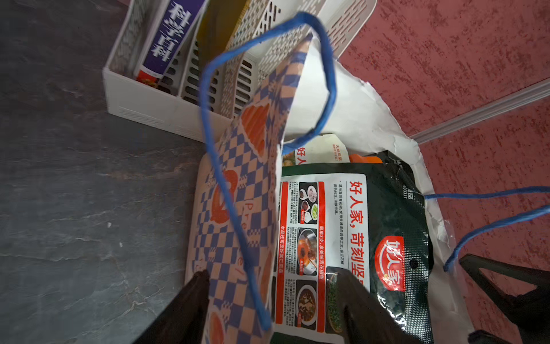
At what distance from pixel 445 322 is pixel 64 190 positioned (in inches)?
17.70

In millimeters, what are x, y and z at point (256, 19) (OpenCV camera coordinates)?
(-27, -229, 312)

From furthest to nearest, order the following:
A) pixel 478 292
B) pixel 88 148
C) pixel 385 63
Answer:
pixel 478 292, pixel 385 63, pixel 88 148

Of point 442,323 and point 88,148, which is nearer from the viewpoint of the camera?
point 442,323

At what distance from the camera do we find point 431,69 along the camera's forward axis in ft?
1.72

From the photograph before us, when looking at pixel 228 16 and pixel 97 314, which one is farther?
pixel 228 16

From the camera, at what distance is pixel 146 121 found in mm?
306

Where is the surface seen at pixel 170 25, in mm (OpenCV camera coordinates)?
(-115, -153, 217)

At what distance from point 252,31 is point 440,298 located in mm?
414

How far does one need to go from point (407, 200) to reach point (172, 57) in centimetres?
31.9

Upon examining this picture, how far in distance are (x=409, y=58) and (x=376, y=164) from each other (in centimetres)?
46.2

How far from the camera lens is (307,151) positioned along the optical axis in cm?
25.7

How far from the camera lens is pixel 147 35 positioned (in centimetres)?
23.2

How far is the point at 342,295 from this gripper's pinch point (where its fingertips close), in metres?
0.03

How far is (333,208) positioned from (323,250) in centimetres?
4.4

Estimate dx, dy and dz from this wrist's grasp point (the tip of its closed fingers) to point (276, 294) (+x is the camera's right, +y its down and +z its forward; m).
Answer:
(0.003, 0.073, 0.109)

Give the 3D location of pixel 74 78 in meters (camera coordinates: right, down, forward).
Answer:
(-0.287, -0.124, 0.278)

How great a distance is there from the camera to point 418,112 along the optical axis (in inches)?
26.83

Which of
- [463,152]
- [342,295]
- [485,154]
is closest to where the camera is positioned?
[342,295]

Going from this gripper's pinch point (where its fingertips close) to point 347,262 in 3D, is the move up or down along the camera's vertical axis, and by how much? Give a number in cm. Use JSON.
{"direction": "down", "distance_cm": 3.7}

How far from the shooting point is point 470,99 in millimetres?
622

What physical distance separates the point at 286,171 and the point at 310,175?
2.9 centimetres

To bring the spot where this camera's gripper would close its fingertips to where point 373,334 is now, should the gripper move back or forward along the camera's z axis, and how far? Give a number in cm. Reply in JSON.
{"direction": "back", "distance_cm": 3.2}

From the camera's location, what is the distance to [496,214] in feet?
1.95

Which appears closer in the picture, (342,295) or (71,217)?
(342,295)

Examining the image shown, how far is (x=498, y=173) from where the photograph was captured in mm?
607

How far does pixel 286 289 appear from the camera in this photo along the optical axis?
203 mm
